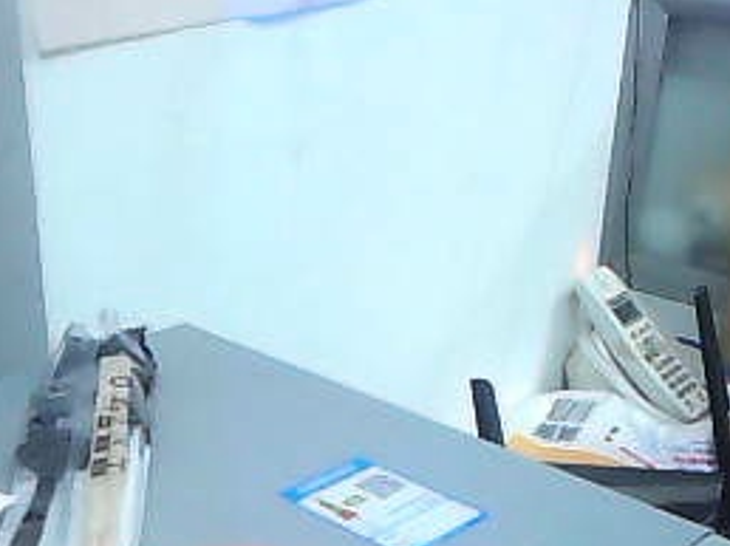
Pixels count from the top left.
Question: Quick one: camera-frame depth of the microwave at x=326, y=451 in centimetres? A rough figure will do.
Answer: 50

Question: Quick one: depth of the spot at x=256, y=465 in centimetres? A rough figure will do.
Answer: 49

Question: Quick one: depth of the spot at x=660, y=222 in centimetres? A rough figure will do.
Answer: 133

